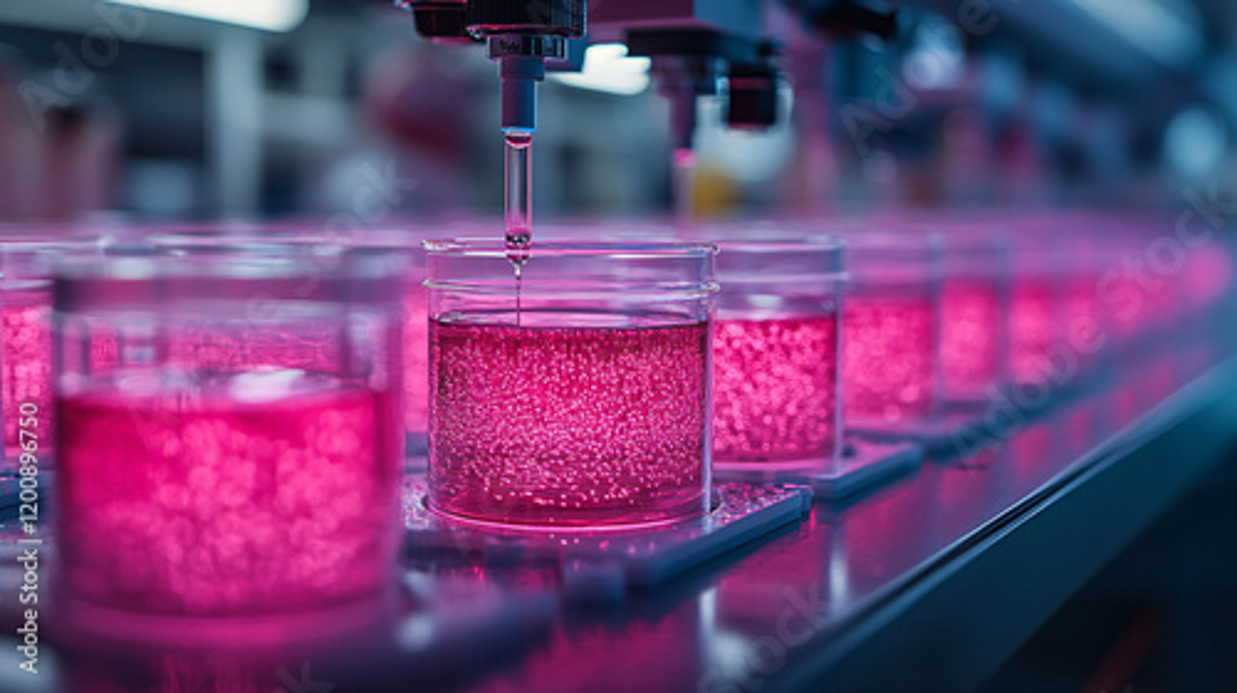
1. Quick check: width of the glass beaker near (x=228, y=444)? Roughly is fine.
around 68 mm
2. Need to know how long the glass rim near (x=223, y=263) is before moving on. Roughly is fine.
around 69 mm
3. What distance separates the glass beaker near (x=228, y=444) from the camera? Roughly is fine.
around 380 mm
